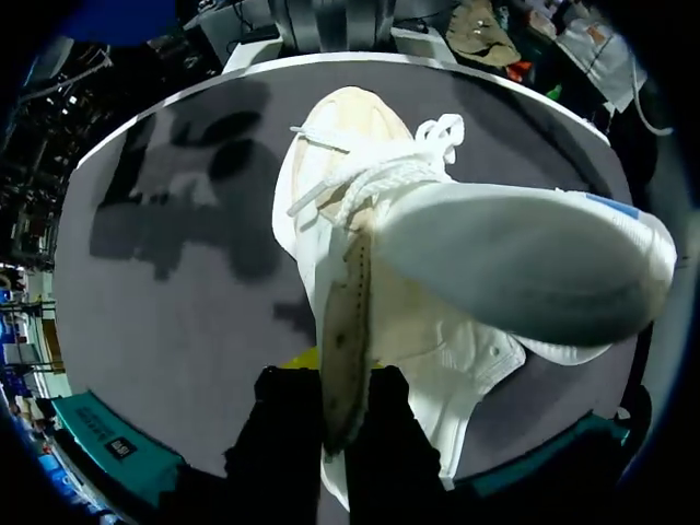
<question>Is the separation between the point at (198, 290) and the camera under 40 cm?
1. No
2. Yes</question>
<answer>2</answer>
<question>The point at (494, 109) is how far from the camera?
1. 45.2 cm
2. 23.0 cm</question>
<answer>2</answer>
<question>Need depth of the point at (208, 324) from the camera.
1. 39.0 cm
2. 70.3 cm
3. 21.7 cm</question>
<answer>3</answer>
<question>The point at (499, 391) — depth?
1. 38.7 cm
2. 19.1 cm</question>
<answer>2</answer>
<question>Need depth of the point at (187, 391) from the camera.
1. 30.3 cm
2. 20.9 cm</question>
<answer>2</answer>
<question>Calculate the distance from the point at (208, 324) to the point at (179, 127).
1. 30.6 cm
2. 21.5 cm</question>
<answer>1</answer>
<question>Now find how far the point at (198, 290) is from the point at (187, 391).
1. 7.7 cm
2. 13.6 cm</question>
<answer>2</answer>
